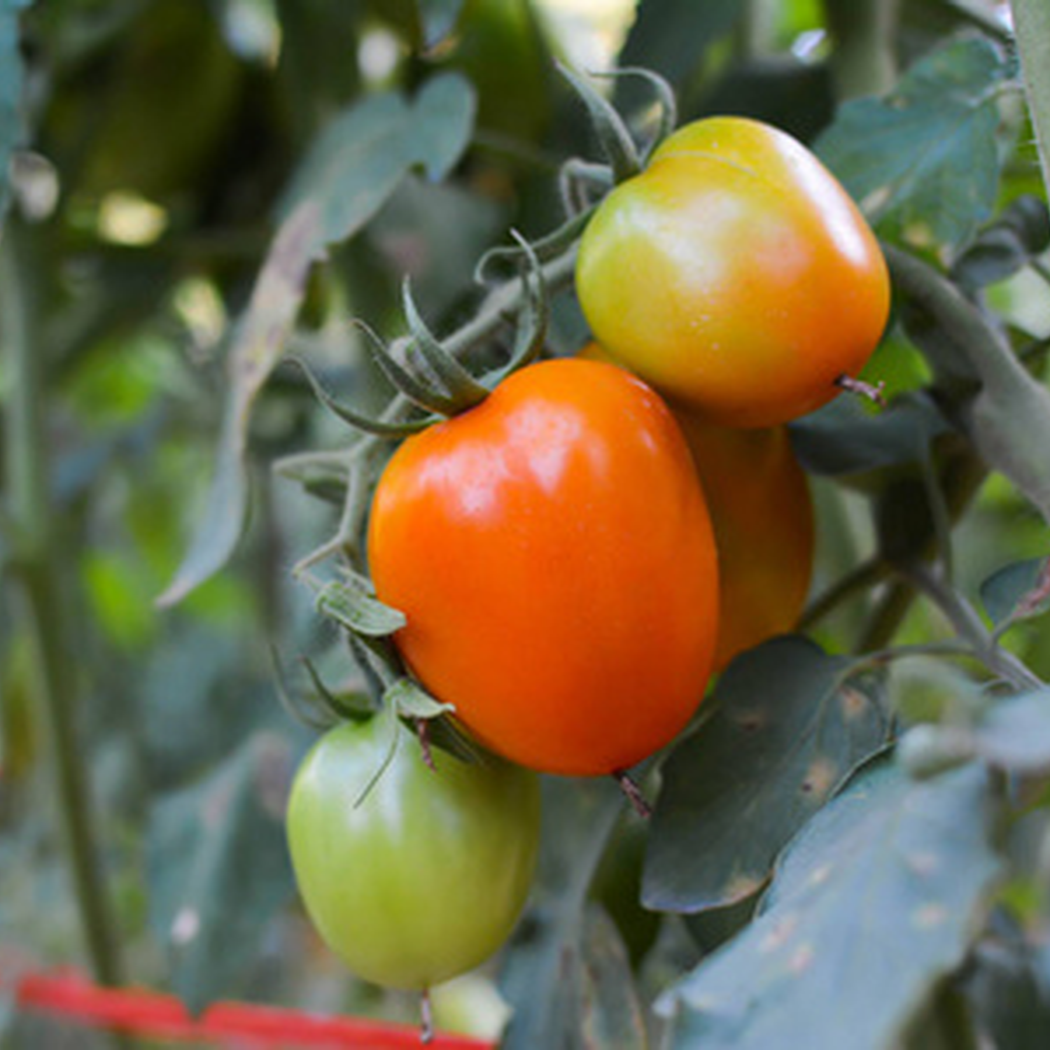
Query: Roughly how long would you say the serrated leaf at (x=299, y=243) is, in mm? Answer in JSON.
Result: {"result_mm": 120}
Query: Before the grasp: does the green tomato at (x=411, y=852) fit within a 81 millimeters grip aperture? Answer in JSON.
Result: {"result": true}
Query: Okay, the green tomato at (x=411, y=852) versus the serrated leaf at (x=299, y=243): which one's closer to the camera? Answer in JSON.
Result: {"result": "green tomato"}
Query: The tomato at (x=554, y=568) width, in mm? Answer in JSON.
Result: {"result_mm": 63}
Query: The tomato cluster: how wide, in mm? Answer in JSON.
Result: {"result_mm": 76}
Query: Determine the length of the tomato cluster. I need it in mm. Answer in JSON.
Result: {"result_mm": 146}
